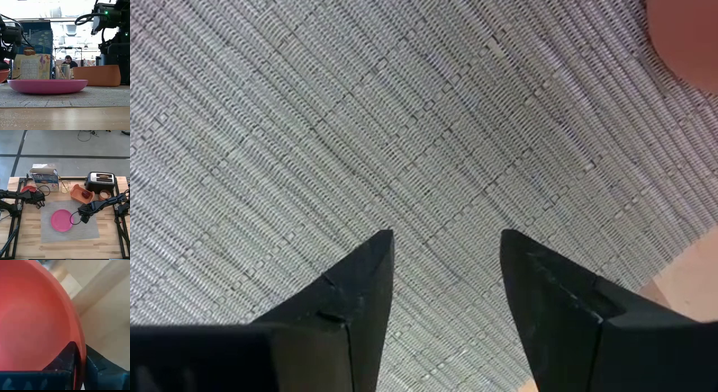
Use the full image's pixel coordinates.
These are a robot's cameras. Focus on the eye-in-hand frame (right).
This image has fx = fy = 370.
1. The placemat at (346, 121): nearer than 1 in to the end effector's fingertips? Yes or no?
No
